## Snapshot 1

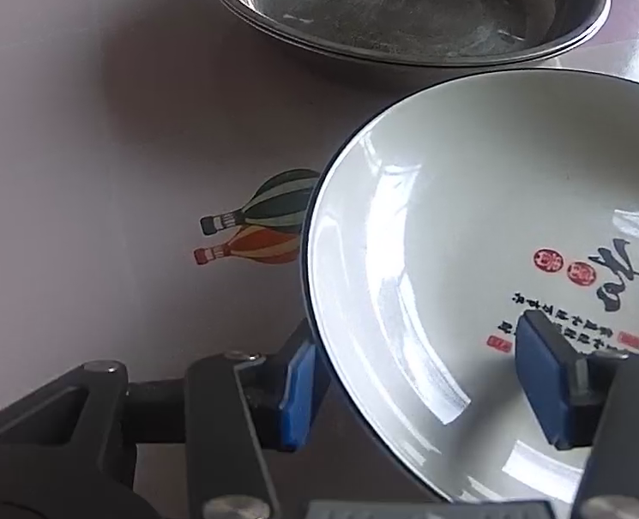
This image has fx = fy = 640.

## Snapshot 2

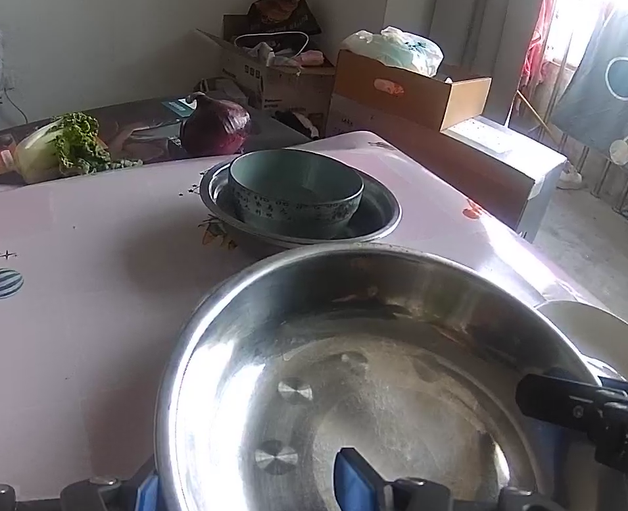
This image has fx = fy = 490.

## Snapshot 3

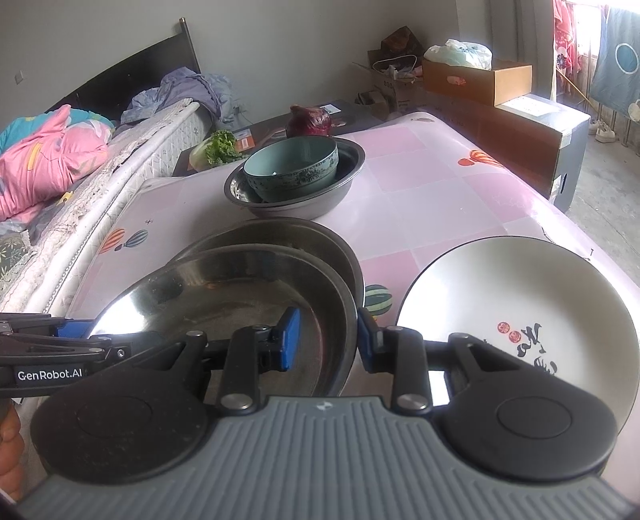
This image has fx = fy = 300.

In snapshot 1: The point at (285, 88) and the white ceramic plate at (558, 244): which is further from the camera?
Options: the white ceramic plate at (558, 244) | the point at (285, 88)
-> the point at (285, 88)
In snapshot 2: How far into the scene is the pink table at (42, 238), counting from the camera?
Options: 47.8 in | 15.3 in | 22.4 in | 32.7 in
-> 15.3 in
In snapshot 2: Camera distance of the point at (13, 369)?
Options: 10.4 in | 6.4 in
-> 10.4 in
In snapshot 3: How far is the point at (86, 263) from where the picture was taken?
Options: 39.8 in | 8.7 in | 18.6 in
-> 18.6 in
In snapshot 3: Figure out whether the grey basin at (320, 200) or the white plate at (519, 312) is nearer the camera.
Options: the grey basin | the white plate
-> the white plate
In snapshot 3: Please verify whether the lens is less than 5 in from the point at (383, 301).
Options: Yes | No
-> No
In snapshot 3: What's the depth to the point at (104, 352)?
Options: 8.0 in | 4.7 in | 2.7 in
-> 4.7 in
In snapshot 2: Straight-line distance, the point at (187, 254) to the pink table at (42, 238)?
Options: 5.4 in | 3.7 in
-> 5.4 in
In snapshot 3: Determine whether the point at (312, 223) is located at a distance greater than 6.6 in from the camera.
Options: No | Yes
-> Yes
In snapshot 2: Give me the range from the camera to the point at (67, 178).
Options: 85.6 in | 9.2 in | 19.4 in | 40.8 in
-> 19.4 in
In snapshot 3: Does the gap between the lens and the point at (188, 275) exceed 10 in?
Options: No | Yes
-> No
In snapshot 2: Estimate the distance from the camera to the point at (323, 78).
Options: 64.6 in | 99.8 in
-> 64.6 in
